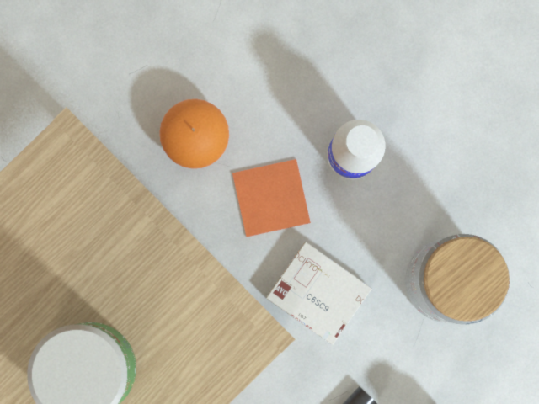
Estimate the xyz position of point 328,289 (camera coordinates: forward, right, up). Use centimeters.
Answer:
(153.2, 5.9, -8.7)

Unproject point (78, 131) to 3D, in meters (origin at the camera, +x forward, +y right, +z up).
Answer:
(1.253, -0.156, 0.057)

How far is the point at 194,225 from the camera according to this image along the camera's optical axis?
1560 millimetres

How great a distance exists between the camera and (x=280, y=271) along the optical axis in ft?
5.113

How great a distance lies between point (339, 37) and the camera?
1.575 meters

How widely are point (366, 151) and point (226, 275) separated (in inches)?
9.74

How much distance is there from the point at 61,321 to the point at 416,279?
1.227 ft

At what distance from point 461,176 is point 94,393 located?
1.869 ft

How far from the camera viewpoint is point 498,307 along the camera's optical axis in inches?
55.71

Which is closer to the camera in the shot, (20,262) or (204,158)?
(20,262)

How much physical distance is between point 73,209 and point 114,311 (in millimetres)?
90

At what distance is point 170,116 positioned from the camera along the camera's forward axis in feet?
4.964

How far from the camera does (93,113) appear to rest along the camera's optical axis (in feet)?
5.135

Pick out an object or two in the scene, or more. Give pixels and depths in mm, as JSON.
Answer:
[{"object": "box", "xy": [318, 293], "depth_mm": 1532}, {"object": "bottle", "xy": [355, 149], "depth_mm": 1433}]

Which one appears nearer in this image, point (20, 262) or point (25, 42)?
point (20, 262)

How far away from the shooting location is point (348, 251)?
156.1 cm

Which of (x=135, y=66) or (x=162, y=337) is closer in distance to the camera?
(x=162, y=337)

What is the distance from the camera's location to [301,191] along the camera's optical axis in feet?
5.118
